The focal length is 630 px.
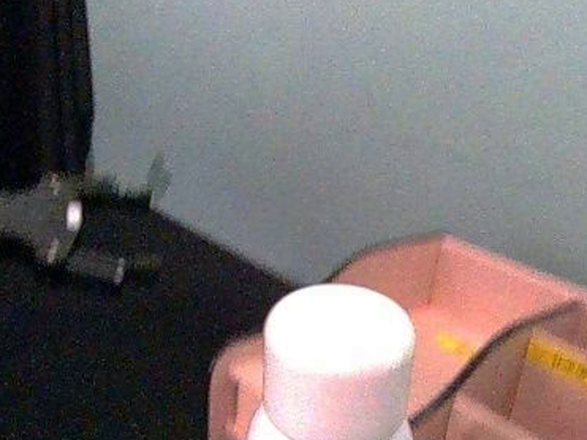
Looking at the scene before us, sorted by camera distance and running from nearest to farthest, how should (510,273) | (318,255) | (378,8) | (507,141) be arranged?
(510,273) < (507,141) < (378,8) < (318,255)

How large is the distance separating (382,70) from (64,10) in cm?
61.3

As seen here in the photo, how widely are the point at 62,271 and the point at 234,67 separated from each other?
0.400 metres

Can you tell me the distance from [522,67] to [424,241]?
150 millimetres

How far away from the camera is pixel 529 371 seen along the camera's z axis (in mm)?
328

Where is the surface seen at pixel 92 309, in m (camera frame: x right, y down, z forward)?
(-0.191, 0.086, 0.589)

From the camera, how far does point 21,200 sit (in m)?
0.414

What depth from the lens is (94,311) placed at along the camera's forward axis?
585 mm

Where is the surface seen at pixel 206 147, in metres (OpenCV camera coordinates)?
(-0.109, -0.089, 0.792)

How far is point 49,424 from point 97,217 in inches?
18.56

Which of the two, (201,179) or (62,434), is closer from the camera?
(62,434)

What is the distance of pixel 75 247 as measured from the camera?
39.7cm

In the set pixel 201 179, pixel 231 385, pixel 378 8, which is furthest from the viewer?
pixel 201 179

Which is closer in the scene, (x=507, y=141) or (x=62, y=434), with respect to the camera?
(x=62, y=434)

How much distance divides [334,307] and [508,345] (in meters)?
0.211

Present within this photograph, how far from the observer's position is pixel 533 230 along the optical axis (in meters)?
0.467

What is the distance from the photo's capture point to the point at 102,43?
38.02 inches

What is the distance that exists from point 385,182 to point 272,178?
0.165 m

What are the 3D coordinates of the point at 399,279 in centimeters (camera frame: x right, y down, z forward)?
(7.2, 4.1, 42.1)

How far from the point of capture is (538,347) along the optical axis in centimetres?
32.2

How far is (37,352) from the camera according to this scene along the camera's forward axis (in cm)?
50.4

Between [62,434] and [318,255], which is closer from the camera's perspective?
[62,434]

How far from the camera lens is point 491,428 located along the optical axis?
278 mm
